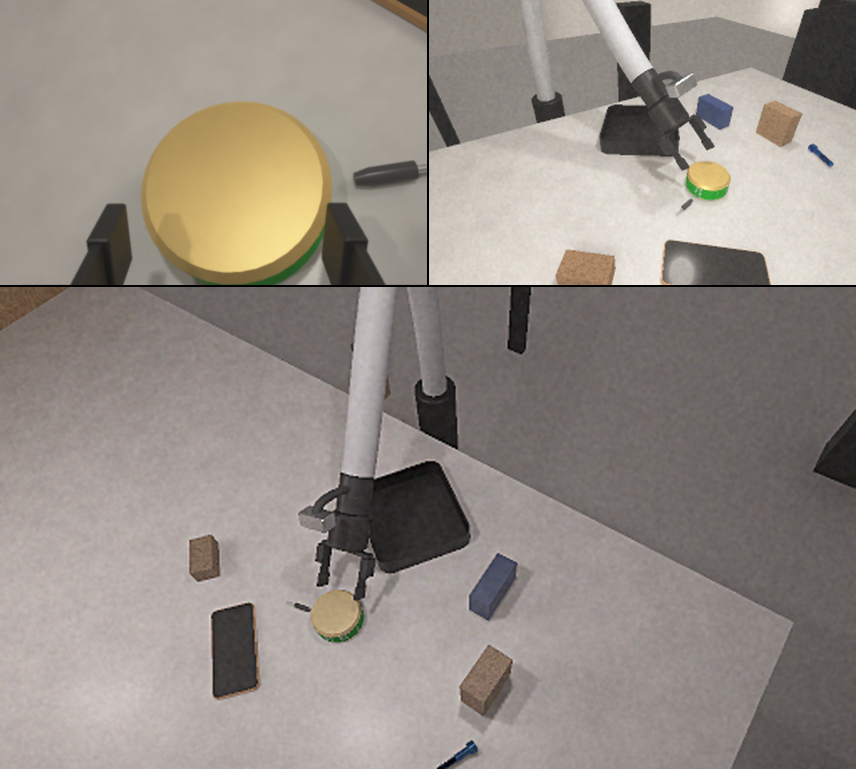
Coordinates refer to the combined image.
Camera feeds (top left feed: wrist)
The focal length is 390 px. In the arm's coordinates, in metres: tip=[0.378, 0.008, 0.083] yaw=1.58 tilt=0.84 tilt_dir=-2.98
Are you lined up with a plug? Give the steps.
Plug: at (397, 172)
Where the gripper would land if lowered vertically: (235, 244)
Error right in the picture ≈ 0.072 m
Error up in the picture ≈ 0.036 m
Picture right, in the arm's axes = (cos(yaw), sin(yaw)) = (cos(1.58), sin(1.58)) = (-0.009, 1.000)
Picture up, in the arm's axes = (-sin(yaw), cos(yaw)) = (-1.000, -0.009)
Move = error right × picture right + error up × picture up = 0.072 × (-0.009, 1.000) + 0.036 × (-1.000, -0.009) = (-0.037, 0.072) m
New position = tip + move = (0.378, 0.008) + (-0.037, 0.072) = (0.341, 0.080) m
Length of the move = √((-0.037)² + 0.072²) = 0.081 m
Lined up (within 0.02 m)? 0.081 ≥ 0.02, so no
